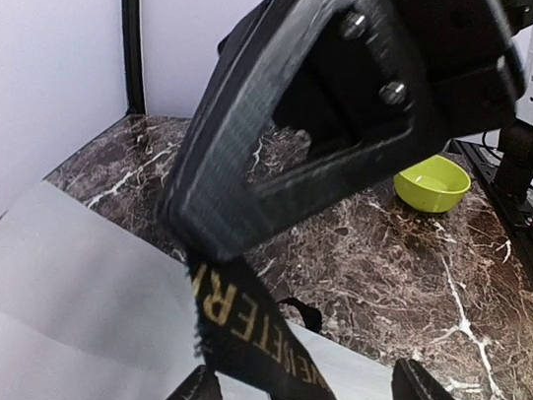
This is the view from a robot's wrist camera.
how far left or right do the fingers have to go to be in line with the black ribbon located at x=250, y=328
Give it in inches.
0.5 in to the left
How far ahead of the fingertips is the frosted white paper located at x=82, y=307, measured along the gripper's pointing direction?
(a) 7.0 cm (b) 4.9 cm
b
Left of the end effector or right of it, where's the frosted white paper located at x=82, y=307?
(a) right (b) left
b
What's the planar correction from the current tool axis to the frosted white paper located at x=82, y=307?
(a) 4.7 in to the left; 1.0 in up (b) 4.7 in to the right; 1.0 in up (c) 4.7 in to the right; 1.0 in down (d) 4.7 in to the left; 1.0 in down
d
